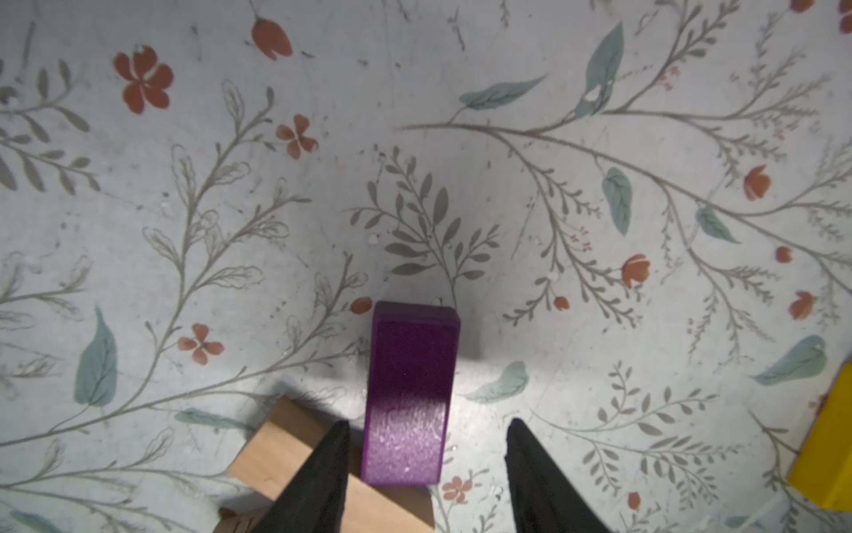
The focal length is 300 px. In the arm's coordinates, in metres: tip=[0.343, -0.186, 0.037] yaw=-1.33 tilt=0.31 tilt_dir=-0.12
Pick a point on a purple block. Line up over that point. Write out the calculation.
Purple block: at (408, 392)
Where the gripper would land: (424, 425)
Error right in the picture ~ -0.005 m
Error up in the picture ~ 0.012 m
Picture right, in the arm's axes = (cos(yaw), sin(yaw)) = (cos(-1.33), sin(-1.33)) = (0.238, -0.971)
Picture up, in the arm's axes = (-sin(yaw), cos(yaw)) = (0.971, 0.238)
Move = error right * picture right + error up * picture up = -0.005 * (0.238, -0.971) + 0.012 * (0.971, 0.238) = (0.010, 0.008) m
Target = tip + move = (0.343, -0.186) + (0.010, 0.008) = (0.353, -0.178) m
Distance to move = sqrt(0.010**2 + 0.008**2) = 0.013 m
Already lined up (within 0.02 m)? 0.013 < 0.02, so yes
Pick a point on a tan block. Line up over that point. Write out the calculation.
Tan block: at (285, 443)
Where the gripper would land: (424, 425)
Error right in the picture ~ -0.047 m
Error up in the picture ~ -0.005 m
Picture right, in the arm's axes = (cos(yaw), sin(yaw)) = (cos(-1.33), sin(-1.33)) = (0.238, -0.971)
Picture up, in the arm's axes = (-sin(yaw), cos(yaw)) = (0.971, 0.238)
Move = error right * picture right + error up * picture up = -0.047 * (0.238, -0.971) + (-0.005) * (0.971, 0.238) = (-0.016, 0.044) m
Target = tip + move = (0.343, -0.186) + (-0.016, 0.044) = (0.327, -0.142) m
Distance to move = sqrt((-0.016)**2 + 0.044**2) = 0.047 m
Already lined up (within 0.02 m)? 0.047 >= 0.02, so no
